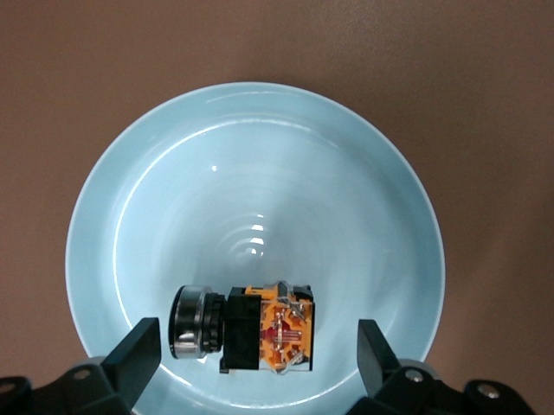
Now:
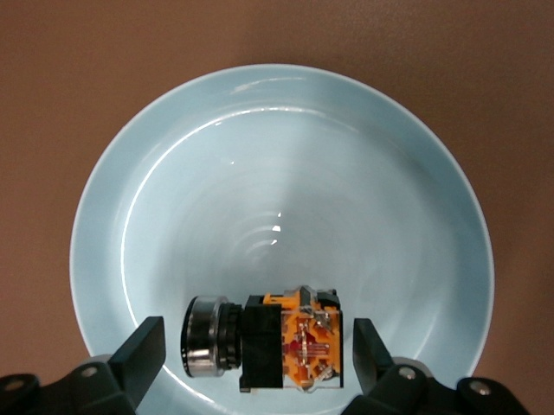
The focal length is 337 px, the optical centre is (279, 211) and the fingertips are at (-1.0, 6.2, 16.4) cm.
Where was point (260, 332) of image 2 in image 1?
[241, 319]
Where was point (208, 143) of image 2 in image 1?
[201, 149]
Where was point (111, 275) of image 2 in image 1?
[104, 263]
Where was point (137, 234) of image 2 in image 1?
[130, 227]
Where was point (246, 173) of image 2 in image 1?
[234, 177]
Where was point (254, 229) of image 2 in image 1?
[240, 228]
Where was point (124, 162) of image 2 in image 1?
[123, 161]
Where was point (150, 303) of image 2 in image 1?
[139, 291]
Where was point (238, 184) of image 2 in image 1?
[227, 186]
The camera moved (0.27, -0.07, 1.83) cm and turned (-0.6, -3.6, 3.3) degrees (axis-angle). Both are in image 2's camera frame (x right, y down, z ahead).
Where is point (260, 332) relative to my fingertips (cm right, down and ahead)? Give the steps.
Match in image 1: (241, 319)
Lens distortion: small
With the camera's turn undone = (241, 319) rotated by (0.6, 3.6, -3.3) degrees = (269, 316)
Disparity in y = 316 - 332 = -16 px
Pixels from centre = 316 - 211 = 105 px
Depth = (focal length × move down - pixels from centre × move ahead) / disparity = (337 × (-0.07) - 105 × 1.83) / (-16) = (-23.59 - 192.15) / (-16) = -215.74 / (-16) = 13.5 cm
Right of the camera = (x - centre x) × depth / focal length = (260 - 279) × 13.5 / 337 = -0.8 cm
Down from the camera = (y - centre y) × depth / focal length = (332 - 211) × 13.5 / 337 = 4.8 cm
Offset = (right, down, depth) - fingertips = (-0.8, 4.8, 13.5) - (-1.0, 6.2, 16.4) = (0.2, -1.4, -2.9) cm
Between the fingers? maybe
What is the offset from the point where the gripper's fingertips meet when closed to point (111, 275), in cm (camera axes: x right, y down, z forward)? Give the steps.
Match in image 1: (104, 263)
Lens distortion: small
With the camera's turn undone = (104, 263) rotated by (0.6, 3.6, -3.3) degrees = (133, 267)
Disparity in x = 133 - 111 = 22 px
Pixels from centre = 133 - 279 = -146 px
Depth = (focal length × move right - pixels from centre × move ahead) / disparity = (337 × 0.27 - (-146) × 1.83) / 22 = (90.99 - (-267.18)) / 22 = 358.17 / 22 = 16.3 cm
Right of the camera = (x - centre x) × depth / focal length = (111 - 279) × 16.3 / 337 = -8.1 cm
Down from the camera = (y - centre y) × depth / focal length = (275 - 211) × 16.3 / 337 = 3.1 cm
Offset = (right, down, depth) - fingertips = (-8.1, 3.1, 16.3) - (-1.0, 6.2, 16.4) = (-7.1, -3.1, -0.1) cm
Between the fingers? no
